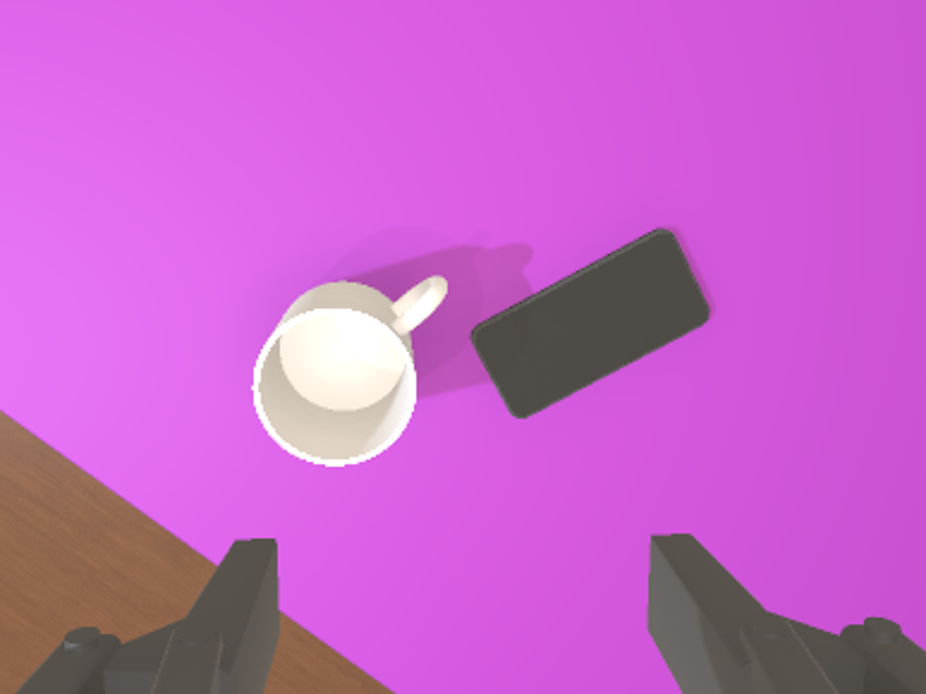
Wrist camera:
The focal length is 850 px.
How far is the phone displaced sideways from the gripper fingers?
0.107 metres to the right
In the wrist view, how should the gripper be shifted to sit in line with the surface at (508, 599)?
0.059 metres to the right, then 0.205 metres down
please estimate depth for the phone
About 0.534 metres
